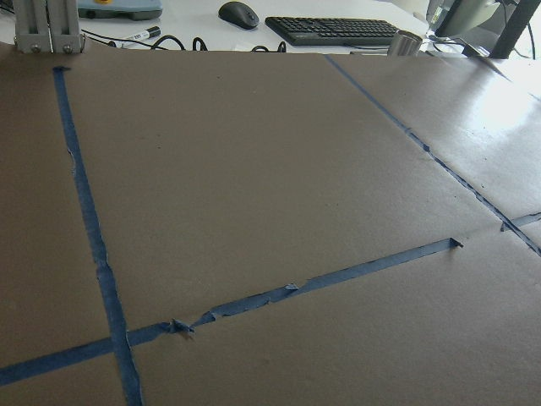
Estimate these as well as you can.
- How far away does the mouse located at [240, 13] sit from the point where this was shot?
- 0.941 metres
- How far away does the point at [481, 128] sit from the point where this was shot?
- 0.584 metres
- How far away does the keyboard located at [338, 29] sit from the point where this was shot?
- 1.032 metres
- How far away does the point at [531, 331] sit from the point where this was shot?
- 0.316 metres
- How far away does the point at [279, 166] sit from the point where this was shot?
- 0.404 metres
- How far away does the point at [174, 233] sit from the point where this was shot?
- 0.309 metres
